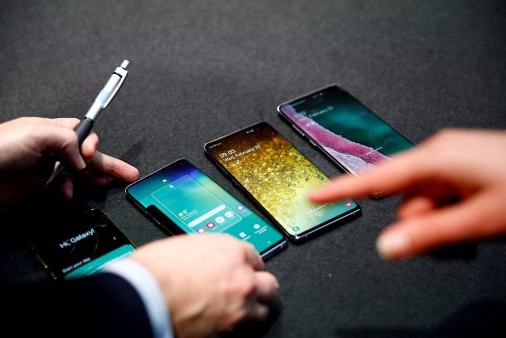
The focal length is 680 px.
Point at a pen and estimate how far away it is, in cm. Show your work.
Location: (96, 109)
Endpoints: (47, 183), (128, 61)
Apparent size = sqrt((128 - 47)^2 + (183 - 61)^2) = 146 px
Real size ≈ 14.1 cm
Distance from the camera = focal length * real size / apparent size = 680 * 14.1 / 146 = 65.7 cm
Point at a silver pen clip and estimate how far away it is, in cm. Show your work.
Location: (118, 85)
Endpoints: (104, 107), (127, 60)
Apparent size = sqrt((127 - 104)^2 + (107 - 60)^2) = 52 px
Real size ≈ 5.2 cm
Distance from the camera = focal length * real size / apparent size = 680 * 5.2 / 52 = 68.0 cm
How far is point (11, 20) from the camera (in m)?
0.864
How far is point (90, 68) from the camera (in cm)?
80.6
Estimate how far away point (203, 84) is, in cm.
78.7
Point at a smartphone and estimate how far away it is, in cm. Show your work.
Location: (200, 207)
Endpoints: (137, 181), (287, 243)
Apparent size = sqrt((287 - 137)^2 + (243 - 181)^2) = 162 px
Real size ≈ 15.4 cm
Distance from the camera = focal length * real size / apparent size = 680 * 15.4 / 162 = 64.6 cm
